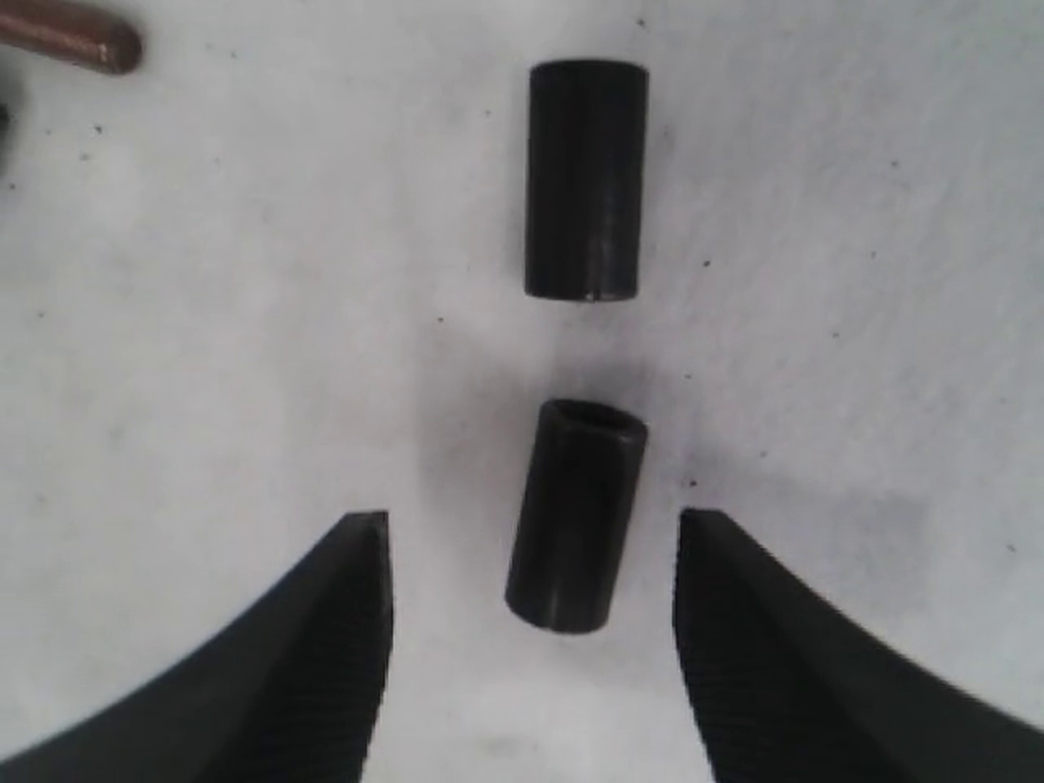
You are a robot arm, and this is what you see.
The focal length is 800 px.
Q1. What would a ruler say the black sleeve at pixel (575, 514) is, lengthwise?
A1. 37 millimetres.

Q2. How far is the black sleeve at pixel (575, 514) from the white cloth at pixel (849, 327)?
A2. 52 millimetres.

Q3. Quick check: width of the black sleeve at pixel (575, 514)?
A3. 17 millimetres.

